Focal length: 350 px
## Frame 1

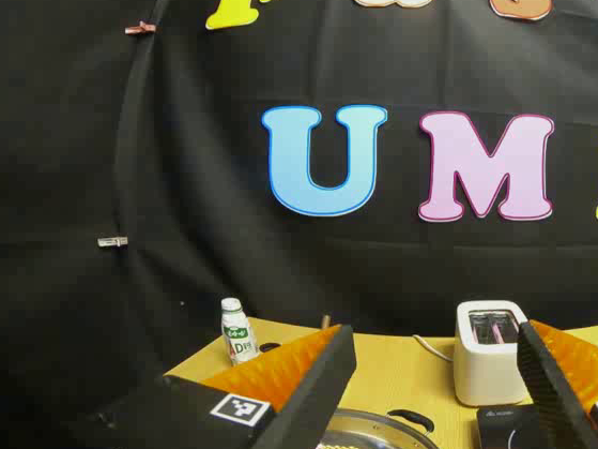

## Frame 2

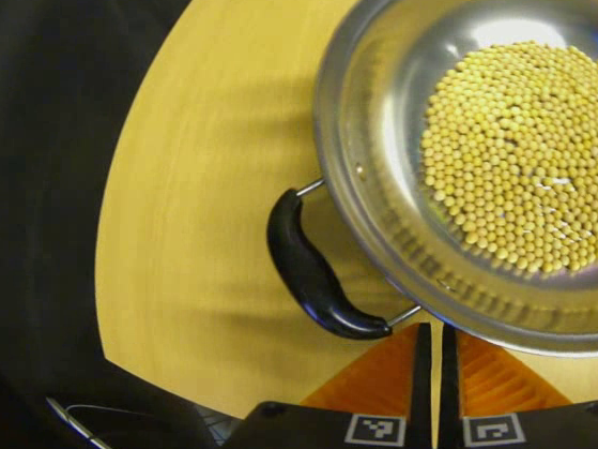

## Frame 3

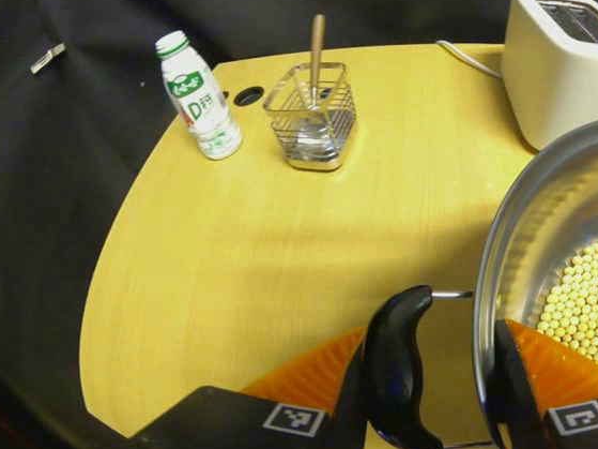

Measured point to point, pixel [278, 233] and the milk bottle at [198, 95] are 9 inches apart.
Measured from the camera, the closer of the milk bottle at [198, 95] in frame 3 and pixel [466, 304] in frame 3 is pixel [466, 304] in frame 3.
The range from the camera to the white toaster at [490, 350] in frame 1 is 17 inches.
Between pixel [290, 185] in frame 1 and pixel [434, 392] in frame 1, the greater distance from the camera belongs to pixel [290, 185] in frame 1.
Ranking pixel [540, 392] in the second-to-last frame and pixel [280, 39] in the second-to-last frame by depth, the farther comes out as pixel [280, 39] in the second-to-last frame.
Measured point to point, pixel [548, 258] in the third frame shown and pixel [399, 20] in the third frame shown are 25 inches apart.
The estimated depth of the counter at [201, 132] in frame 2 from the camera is 11 inches.
